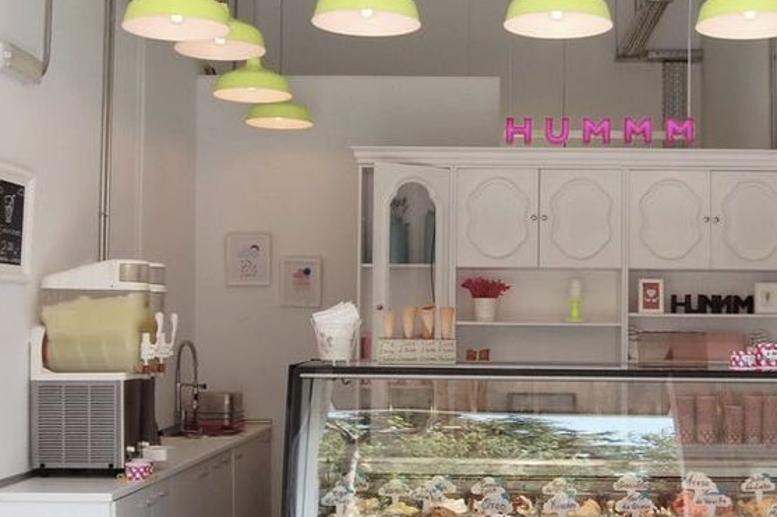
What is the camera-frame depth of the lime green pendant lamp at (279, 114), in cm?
635.9
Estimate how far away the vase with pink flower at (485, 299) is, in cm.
675.0
